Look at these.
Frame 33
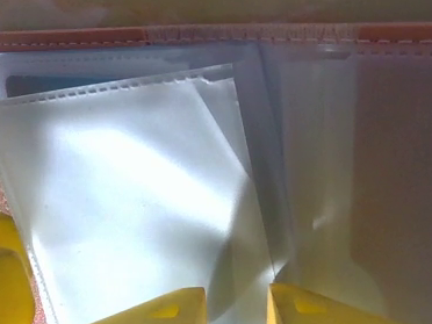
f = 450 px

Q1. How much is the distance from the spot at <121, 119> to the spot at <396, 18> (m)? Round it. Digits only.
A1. 0.06

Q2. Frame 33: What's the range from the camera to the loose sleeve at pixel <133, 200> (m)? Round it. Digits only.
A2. 0.10

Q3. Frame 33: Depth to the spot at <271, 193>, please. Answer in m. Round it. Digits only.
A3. 0.09

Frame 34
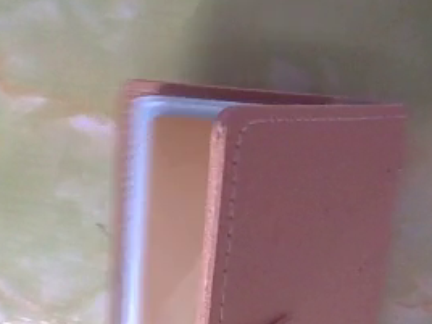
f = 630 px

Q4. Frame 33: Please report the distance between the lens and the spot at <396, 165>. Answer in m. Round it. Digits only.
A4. 0.08

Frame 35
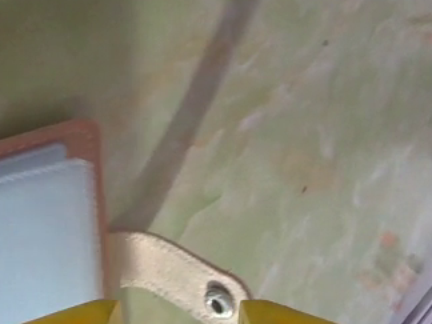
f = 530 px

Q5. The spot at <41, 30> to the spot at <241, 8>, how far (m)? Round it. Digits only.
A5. 0.08

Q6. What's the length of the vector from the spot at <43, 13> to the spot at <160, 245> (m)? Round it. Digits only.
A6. 0.08

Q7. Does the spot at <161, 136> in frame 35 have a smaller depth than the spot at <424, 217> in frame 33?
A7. No.

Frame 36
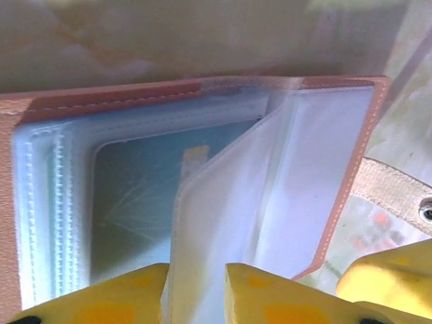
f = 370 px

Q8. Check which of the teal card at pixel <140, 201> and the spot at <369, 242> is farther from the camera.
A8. spot at <369, 242>

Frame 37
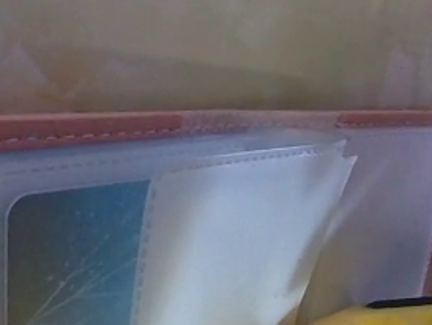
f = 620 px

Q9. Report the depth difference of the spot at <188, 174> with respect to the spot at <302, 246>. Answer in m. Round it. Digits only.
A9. -0.03

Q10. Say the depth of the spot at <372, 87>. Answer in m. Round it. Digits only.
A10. 0.15

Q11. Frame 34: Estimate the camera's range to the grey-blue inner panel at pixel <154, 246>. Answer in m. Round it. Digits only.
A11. 0.17

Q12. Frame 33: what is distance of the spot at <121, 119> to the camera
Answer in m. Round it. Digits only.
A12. 0.10

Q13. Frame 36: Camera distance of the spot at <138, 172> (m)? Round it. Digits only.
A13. 0.08

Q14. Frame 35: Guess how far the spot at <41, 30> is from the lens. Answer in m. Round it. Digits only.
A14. 0.13

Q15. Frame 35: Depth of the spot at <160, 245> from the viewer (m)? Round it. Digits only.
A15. 0.17

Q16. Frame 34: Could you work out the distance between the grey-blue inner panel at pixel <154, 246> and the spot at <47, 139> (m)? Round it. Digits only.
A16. 0.05

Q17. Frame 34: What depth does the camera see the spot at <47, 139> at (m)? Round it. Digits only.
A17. 0.19

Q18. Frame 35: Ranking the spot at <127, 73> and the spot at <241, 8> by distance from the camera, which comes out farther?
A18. spot at <241, 8>

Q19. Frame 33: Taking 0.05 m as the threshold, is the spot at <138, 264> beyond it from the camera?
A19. Yes.

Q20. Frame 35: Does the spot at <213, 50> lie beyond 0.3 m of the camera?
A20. No.

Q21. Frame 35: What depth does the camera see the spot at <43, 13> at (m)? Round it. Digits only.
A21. 0.13

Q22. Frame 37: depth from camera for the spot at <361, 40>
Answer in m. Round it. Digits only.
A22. 0.14

